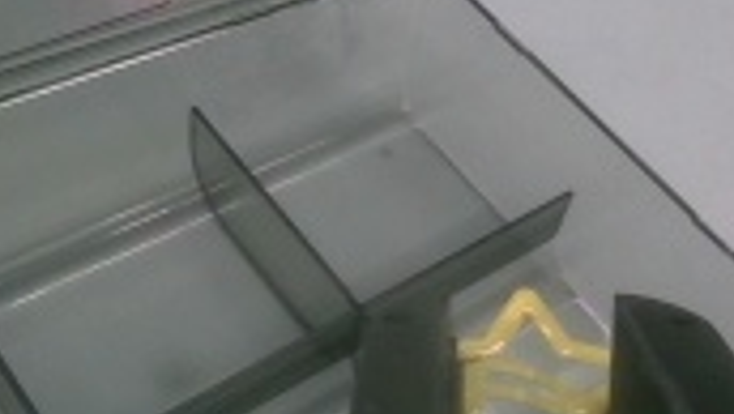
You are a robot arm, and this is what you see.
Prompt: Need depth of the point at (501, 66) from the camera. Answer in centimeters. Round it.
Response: Measured from the camera, the point at (501, 66) is 21 centimeters away.

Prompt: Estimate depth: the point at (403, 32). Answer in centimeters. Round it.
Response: The distance from the camera to the point at (403, 32) is 23 centimeters.

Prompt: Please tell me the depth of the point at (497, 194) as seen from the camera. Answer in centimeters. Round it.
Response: Seen from the camera, the point at (497, 194) lies at a depth of 23 centimeters.

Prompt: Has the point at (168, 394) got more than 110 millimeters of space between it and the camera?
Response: Yes

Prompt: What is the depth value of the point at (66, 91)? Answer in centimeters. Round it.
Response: Along the camera's viewing axis, the point at (66, 91) is 18 centimeters out.

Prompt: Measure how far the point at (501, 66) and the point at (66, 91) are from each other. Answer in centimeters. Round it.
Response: The point at (501, 66) and the point at (66, 91) sit about 9 centimeters from each other.

